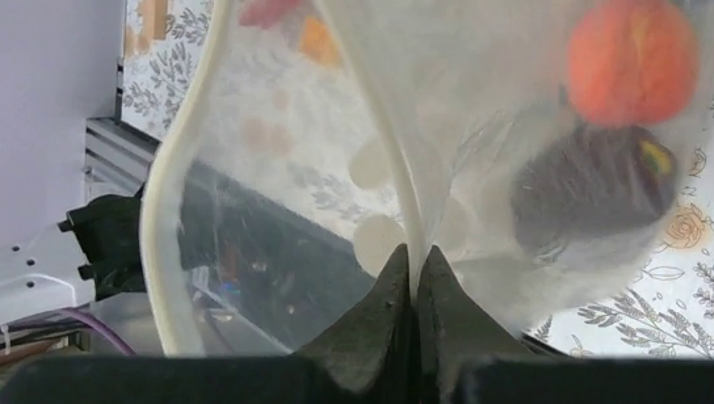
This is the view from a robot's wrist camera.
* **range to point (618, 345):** 35.9 cm
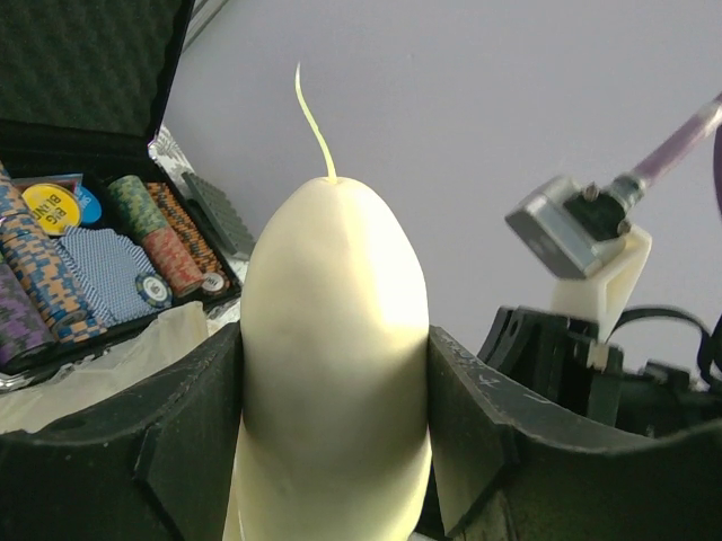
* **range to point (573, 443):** 6.3 cm
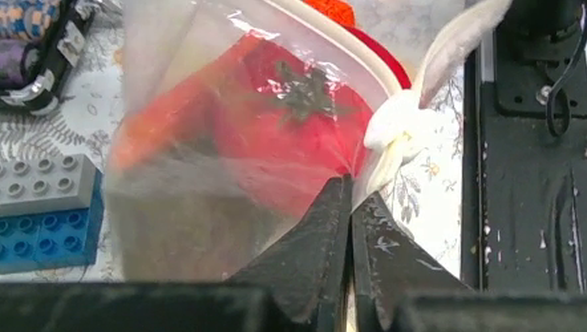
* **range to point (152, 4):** 14.9 cm
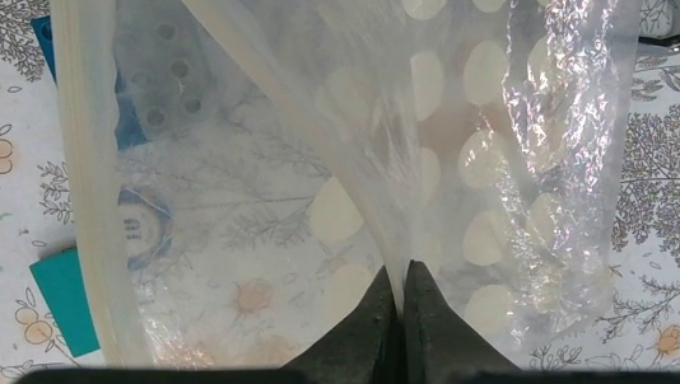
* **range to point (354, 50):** 29.5 cm
